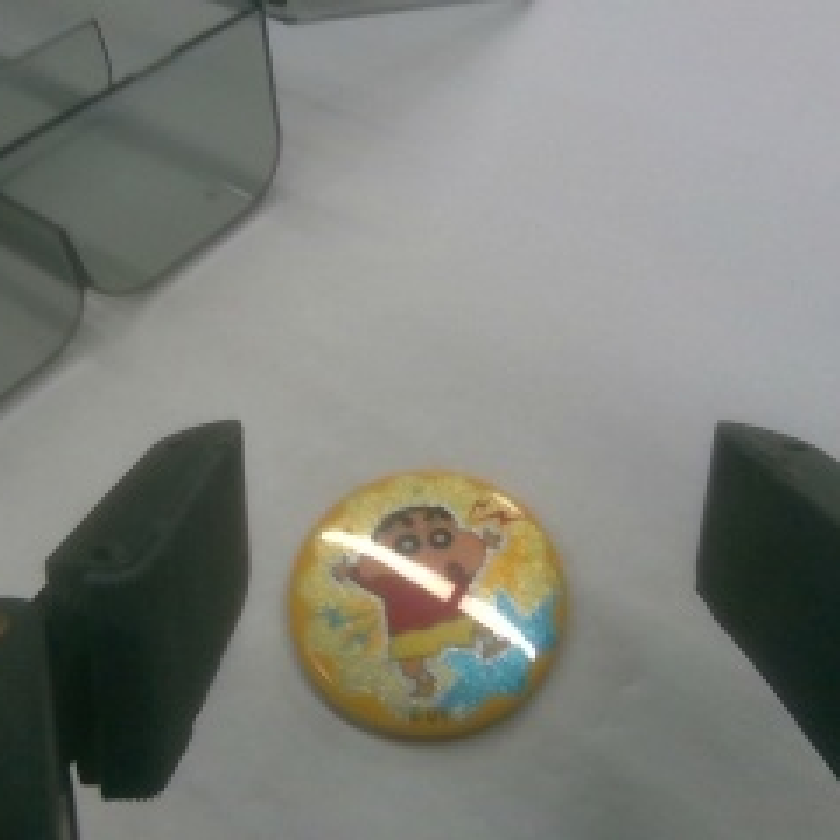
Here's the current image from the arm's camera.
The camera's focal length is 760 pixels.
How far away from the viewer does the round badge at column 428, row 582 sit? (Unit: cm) approx. 12.3cm
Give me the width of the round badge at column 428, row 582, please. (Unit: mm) approx. 44mm
